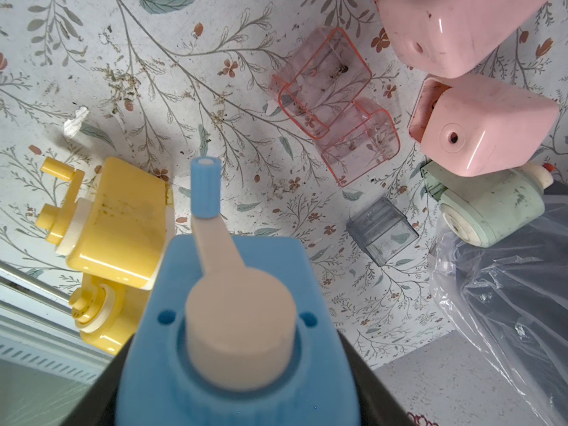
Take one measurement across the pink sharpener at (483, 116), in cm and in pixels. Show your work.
Real size ≈ 7.8 cm
Edge pixels: (463, 176), (497, 79)
Apparent size = √((497 - 463)² + (176 - 79)²) = 103 px
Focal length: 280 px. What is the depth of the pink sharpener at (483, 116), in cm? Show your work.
Depth = focal length · real size / apparent size = 280 · 7.8 / 103 = 21.2 cm
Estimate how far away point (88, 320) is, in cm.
21.9
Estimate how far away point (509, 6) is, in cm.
14.7
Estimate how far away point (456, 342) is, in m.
0.68
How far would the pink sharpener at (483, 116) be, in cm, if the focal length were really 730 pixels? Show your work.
Depth = focal length · real size / apparent size = 730 · 7.8 / 103 = 55.3 cm
